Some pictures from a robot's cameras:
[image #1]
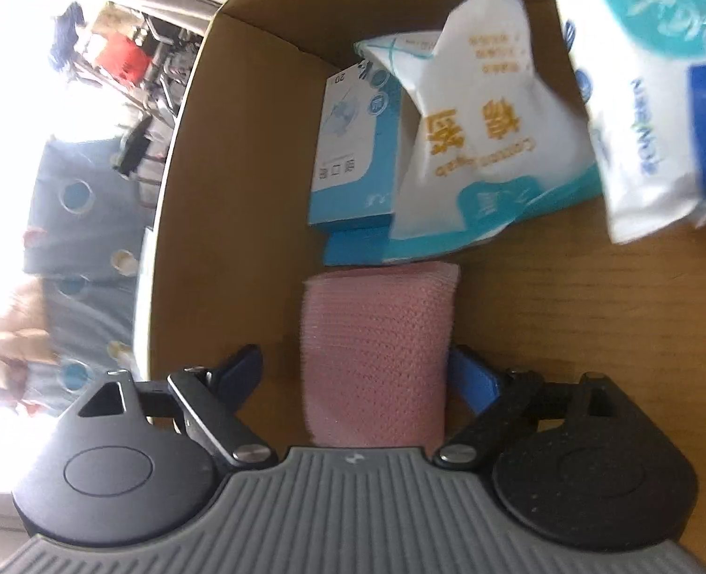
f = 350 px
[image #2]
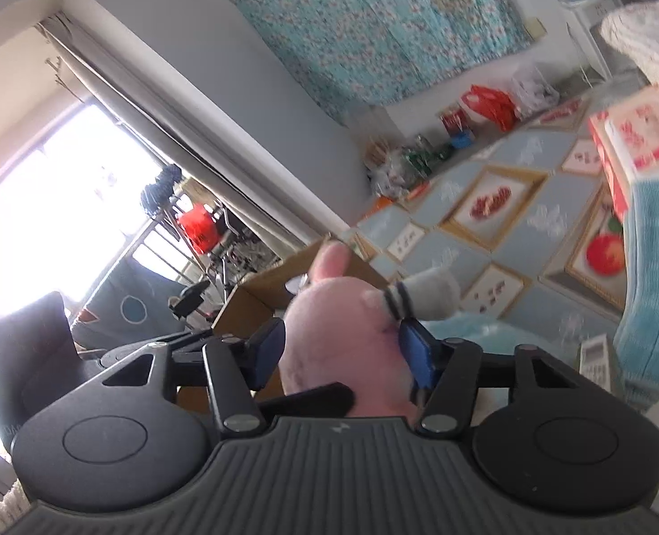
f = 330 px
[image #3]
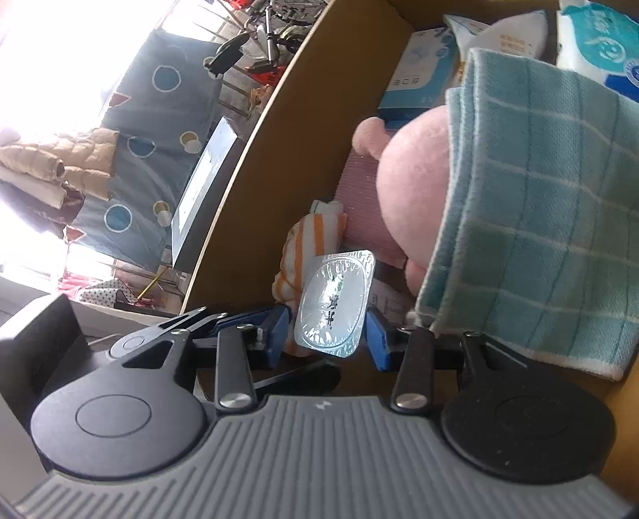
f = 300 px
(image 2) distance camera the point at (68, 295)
The point at (68, 295) sits about 211.9 cm away.

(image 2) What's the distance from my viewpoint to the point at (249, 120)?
Approximately 152.5 cm.

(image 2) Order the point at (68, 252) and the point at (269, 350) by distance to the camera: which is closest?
The point at (269, 350) sits closer.

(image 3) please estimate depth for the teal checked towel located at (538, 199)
10.8 cm.

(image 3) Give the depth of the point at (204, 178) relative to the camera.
The point at (204, 178) sits about 102.4 cm away.

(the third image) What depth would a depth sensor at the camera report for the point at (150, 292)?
It's roughly 254.8 cm from the lens.

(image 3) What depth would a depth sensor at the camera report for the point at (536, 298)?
I'd estimate 11.8 cm.

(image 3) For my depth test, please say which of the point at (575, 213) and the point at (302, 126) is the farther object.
That's the point at (302, 126).

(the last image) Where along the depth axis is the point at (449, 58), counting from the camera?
Roughly 21.4 cm from the viewpoint.

